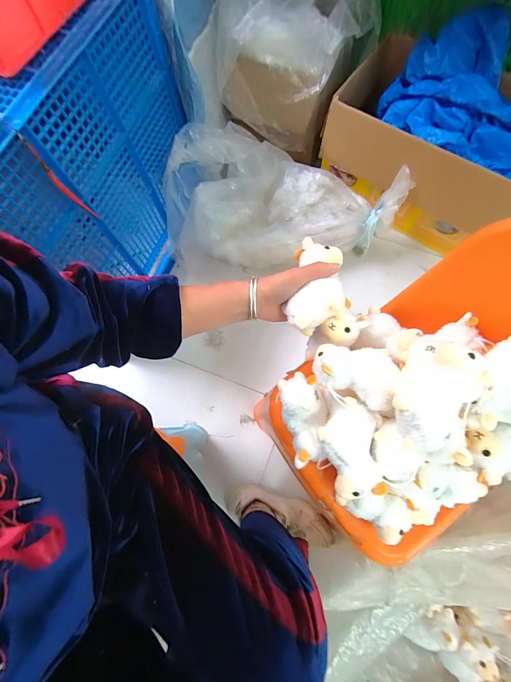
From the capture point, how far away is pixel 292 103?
0.812 meters

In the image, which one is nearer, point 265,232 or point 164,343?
point 164,343

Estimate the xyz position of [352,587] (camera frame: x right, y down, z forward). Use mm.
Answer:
(170, 434, 509)

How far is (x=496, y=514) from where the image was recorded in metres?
0.581

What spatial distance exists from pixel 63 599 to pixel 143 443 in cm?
16.6

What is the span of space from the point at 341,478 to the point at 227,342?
55.8 centimetres

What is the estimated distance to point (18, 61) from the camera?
1.446 ft

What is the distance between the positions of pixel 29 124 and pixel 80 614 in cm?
62.3

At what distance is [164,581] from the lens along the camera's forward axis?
30.0cm

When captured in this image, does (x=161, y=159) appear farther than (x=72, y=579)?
Yes

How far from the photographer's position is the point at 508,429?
1.203ft

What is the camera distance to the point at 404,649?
613 mm

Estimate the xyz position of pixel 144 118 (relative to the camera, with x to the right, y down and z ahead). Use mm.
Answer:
(-238, -479, 656)

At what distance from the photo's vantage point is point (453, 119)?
71.1cm

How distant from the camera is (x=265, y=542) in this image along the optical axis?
1.252 feet

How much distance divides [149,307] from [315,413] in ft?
0.886

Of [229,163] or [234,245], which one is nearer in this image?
[229,163]

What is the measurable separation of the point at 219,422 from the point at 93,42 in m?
0.787

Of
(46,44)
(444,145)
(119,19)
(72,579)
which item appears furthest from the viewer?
(444,145)

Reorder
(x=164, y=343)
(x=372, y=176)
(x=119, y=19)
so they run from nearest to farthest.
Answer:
(x=164, y=343) → (x=119, y=19) → (x=372, y=176)

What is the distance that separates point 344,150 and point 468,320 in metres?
0.657

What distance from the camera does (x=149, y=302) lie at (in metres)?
0.385

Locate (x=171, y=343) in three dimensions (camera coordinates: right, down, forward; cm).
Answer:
(-11.6, 0.5, 41.6)
